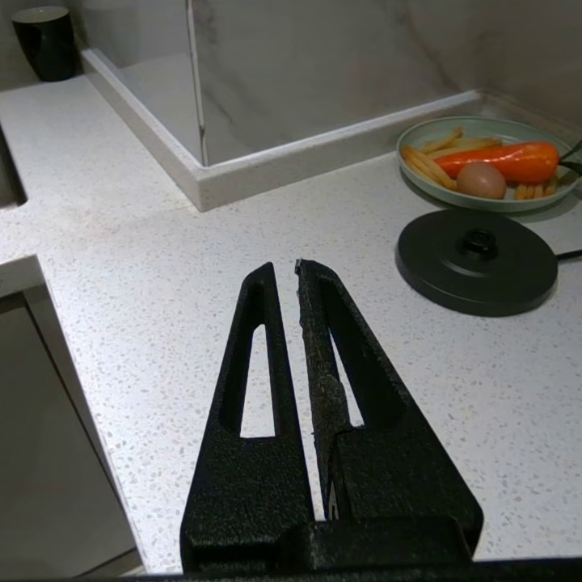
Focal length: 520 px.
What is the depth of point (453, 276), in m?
0.447
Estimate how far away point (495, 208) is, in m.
0.513
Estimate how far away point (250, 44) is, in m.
0.490
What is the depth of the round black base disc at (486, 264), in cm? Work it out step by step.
Physical size ≈ 13.4 cm
Endpoints: (397, 251), (556, 275)
Size in pixels = √((556 − 397)² + (275 − 251)²) = 161 px
Distance = focal length × physical size ÷ size in pixels = 520 × 13.4 ÷ 161 = 43.3 cm
